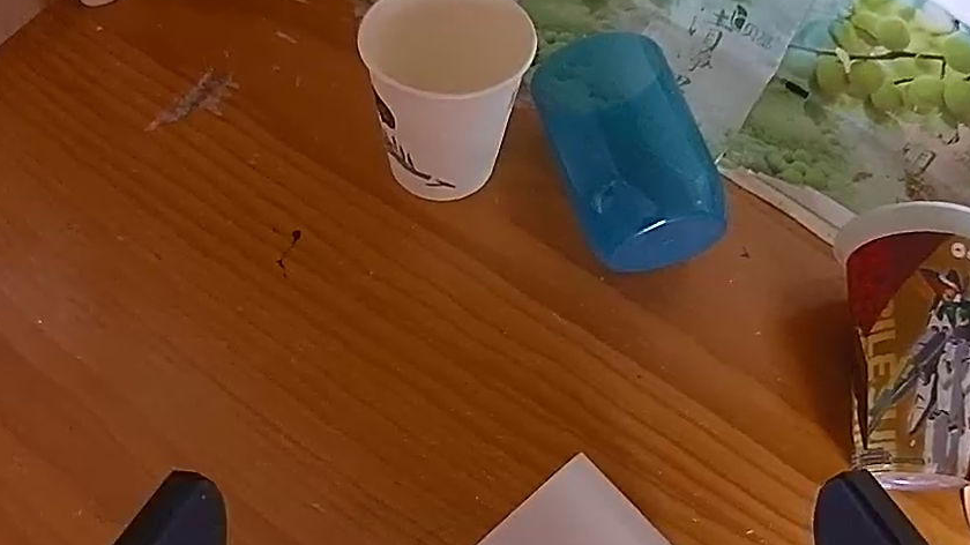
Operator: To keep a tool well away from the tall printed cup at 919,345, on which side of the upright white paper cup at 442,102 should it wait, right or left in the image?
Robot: left
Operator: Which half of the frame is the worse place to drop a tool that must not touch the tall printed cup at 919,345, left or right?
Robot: right
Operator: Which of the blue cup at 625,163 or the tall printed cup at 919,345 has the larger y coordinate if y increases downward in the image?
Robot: the tall printed cup
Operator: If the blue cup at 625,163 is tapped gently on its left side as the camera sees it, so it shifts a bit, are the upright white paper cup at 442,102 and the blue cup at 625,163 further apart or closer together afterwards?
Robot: further apart
